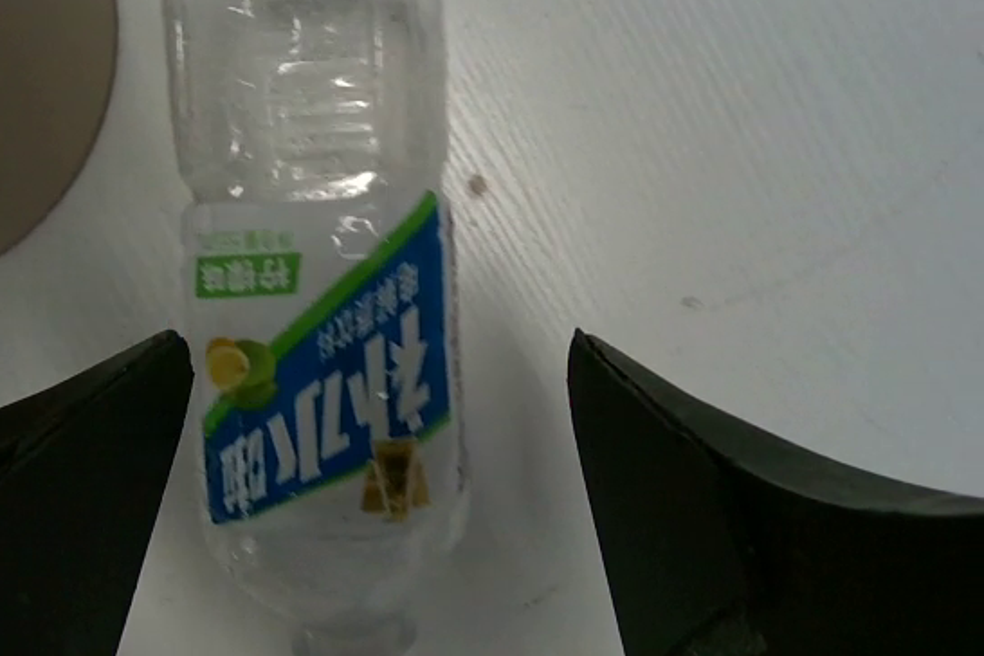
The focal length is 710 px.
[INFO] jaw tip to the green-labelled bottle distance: 20 millimeters
